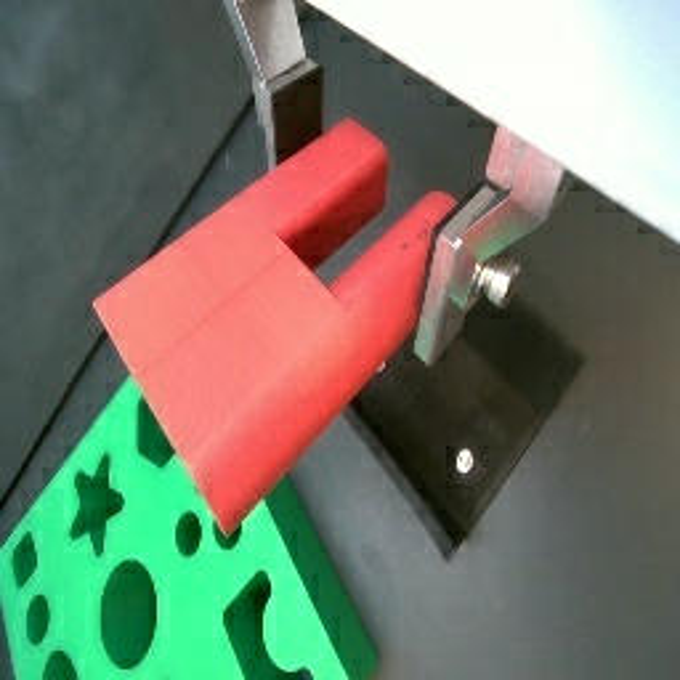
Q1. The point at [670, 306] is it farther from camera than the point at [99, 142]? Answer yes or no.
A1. no

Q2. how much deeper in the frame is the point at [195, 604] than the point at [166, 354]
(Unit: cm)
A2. 15.5

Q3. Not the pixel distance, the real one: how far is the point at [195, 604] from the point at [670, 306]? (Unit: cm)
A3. 32.3

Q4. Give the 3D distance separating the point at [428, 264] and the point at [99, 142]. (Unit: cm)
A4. 35.6

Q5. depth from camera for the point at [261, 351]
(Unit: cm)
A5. 11.5

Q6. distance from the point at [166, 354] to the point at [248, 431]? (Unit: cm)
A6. 2.9

